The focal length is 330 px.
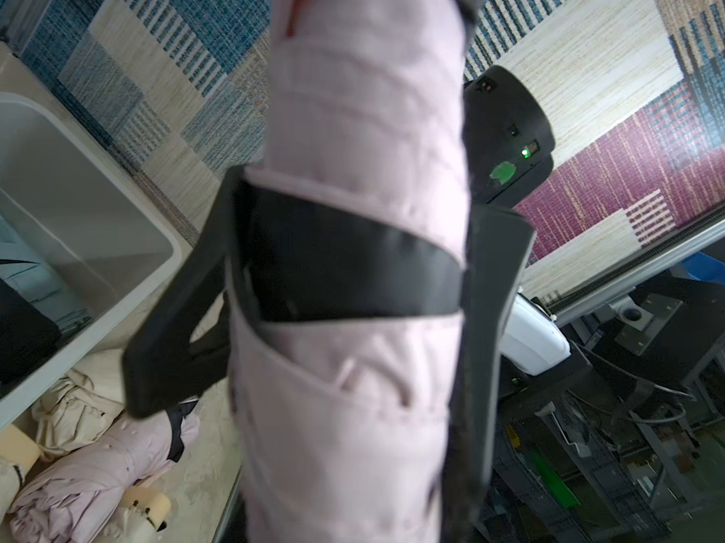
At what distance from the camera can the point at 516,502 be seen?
6.744ft

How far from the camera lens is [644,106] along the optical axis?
21.90 inches

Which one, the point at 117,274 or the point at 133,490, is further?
the point at 117,274

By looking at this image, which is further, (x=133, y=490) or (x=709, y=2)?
(x=709, y=2)

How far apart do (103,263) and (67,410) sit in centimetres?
17.0

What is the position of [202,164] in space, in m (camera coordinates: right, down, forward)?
(-0.313, -0.195, 0.633)

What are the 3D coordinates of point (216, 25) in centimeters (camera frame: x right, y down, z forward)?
(-24.2, -38.1, 53.3)

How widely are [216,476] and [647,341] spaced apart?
0.782 meters

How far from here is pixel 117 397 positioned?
31.7cm

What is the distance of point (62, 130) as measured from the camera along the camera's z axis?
1.125 feet

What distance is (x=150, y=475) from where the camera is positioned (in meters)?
0.324

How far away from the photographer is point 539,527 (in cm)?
225.5

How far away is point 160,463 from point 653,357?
0.758 metres

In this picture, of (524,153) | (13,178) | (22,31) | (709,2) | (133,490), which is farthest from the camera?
(22,31)

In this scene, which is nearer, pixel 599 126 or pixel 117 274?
pixel 117 274

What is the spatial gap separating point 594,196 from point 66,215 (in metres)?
0.797

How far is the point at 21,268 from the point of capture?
0.323 meters

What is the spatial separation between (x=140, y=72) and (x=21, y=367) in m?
0.519

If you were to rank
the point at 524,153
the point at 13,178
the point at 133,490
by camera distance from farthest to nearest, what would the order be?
the point at 13,178
the point at 133,490
the point at 524,153

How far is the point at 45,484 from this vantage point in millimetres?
255

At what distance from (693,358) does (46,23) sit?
3.930 feet

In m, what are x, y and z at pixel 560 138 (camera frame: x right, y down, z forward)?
(0.331, -0.210, 0.582)

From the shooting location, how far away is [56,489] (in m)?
0.253
